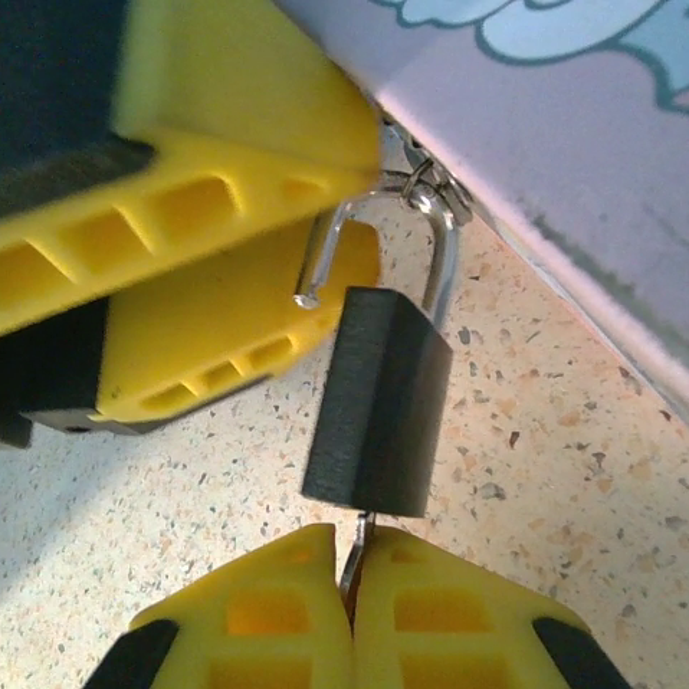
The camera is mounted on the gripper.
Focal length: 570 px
By how much, and which way, is the padlock at (380,404) off to the side of the gripper?
Answer:
right: 3 mm
For the padlock at (380,404), give the up-or-down offset from the gripper's boresight in the wrist image.
Answer:
up: 33 mm
Seen from my wrist camera, is the key at (357,554) above or below my line, and how far?
Answer:
up: 10 mm
What's the depth to the key at (357,554)?
Answer:
81 mm
What's the camera's distance to the padlock at (380,404)?
Answer:
74 mm
